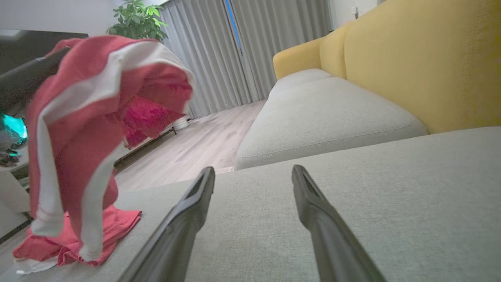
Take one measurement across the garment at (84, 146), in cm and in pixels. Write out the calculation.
Actual size ≈ 18.1 cm
Edge pixels: (38, 235), (140, 40)
Size in pixels = √((140 - 38)² + (235 - 40)²) = 220 px
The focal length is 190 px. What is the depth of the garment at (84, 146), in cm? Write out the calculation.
Depth = focal length · actual size / size in pixels = 190 · 18.1 / 220 = 15.6 cm
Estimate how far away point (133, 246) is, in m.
0.298
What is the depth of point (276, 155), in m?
0.579
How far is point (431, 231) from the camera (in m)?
0.184
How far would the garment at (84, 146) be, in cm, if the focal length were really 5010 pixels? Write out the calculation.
Depth = focal length · actual size / size in pixels = 5010 · 18.1 / 220 = 412.2 cm
